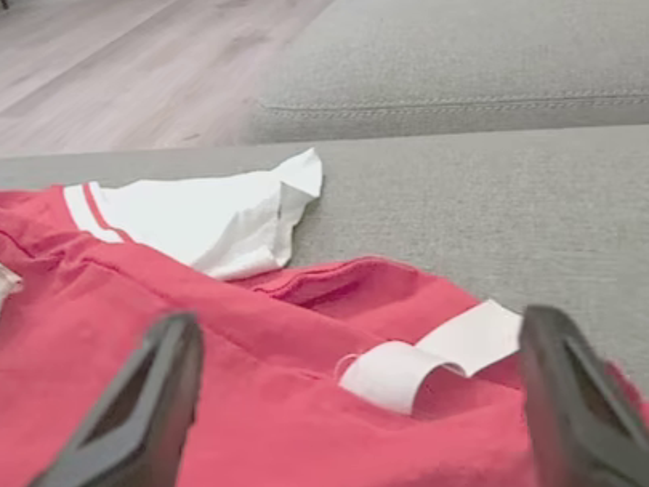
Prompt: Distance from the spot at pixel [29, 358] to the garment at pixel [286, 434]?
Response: 9.4 cm

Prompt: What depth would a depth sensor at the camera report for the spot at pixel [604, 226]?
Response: 30.0 cm

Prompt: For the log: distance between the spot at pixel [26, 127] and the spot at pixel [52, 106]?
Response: 12.0 cm

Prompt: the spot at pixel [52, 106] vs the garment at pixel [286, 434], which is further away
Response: The spot at pixel [52, 106]

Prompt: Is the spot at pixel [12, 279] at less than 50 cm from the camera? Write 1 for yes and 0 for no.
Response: 1

